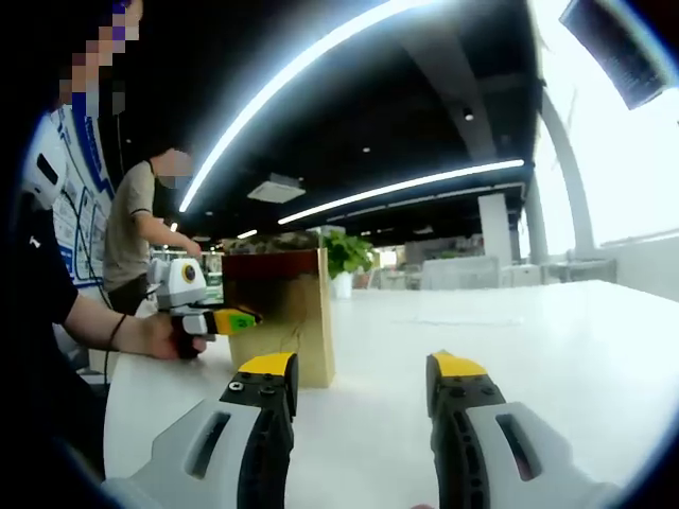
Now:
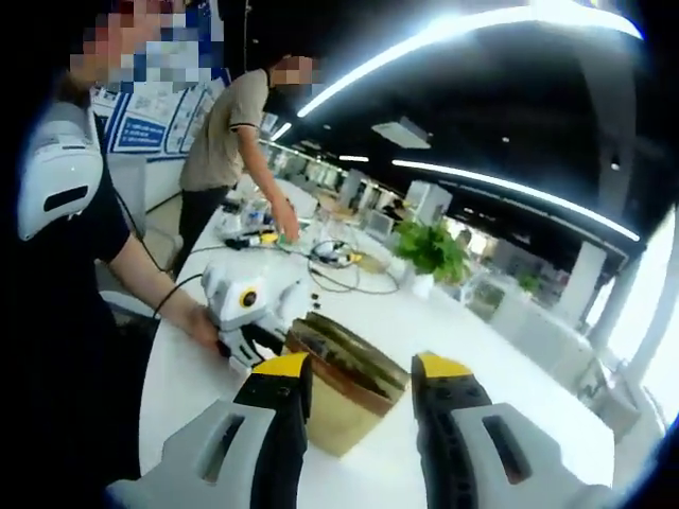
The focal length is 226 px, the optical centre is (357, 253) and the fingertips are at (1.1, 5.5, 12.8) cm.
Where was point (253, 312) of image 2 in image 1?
[195, 290]
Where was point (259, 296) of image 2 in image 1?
[197, 274]
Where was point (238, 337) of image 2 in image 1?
[189, 309]
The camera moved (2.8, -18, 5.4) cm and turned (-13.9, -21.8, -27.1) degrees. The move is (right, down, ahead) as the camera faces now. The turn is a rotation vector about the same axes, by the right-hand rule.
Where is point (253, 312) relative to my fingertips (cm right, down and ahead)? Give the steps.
Match in image 1: (195, 290)
Lens distortion: too large to triangulate
Depth by eye ≈ 26.0 cm
Right of the camera ≈ -13.4 cm
Down from the camera ≈ 7.5 cm
From the fingertips = (right, down, depth) − fingertips = (-13.4, 7.5, 26.0) − (1.1, 5.5, 12.8) = (-14.5, 2.0, 13.2) cm
Would closing now pinch that exact spot? no
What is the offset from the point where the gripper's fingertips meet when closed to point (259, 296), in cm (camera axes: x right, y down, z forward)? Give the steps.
Match in image 1: (197, 274)
Lens distortion: too large to triangulate
Depth by eye ≈ 26.1 cm
Right of the camera ≈ -12.3 cm
Down from the camera ≈ 5.4 cm
From the fingertips = (right, down, depth) − fingertips = (-12.3, 5.4, 26.1) − (1.1, 5.5, 12.8) = (-13.4, -0.1, 13.3) cm
Would closing now pinch that exact spot? no
